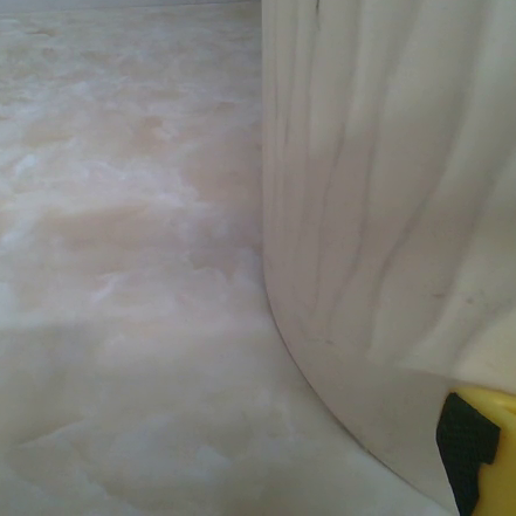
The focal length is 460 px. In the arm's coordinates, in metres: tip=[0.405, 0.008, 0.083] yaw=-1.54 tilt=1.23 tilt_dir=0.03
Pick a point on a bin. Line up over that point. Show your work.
Bin: at (401, 188)
Spot straight below the gripper: (209, 503)
Gap right in the image: about 0.037 m
Gap up in the image: about 0.027 m
Image right, in the arm's axes = (cos(yaw), sin(yaw)) = (cos(-1.54), sin(-1.54)) = (0.031, -1.000)
Image up, in the arm's axes = (-sin(yaw), cos(yaw)) = (1.000, 0.031)
Move = gap right * image right + gap up * image up = 0.037 * (0.031, -1.000) + 0.027 * (1.000, 0.031) = (0.028, -0.036) m
Target = tip + move = (0.405, 0.008) + (0.028, -0.036) = (0.433, -0.028) m
Length of the move = sqrt(0.028^2 + (-0.036)^2) = 0.046 m
Lined up before the move (within 0.02 m)? 0.046 >= 0.02, so no
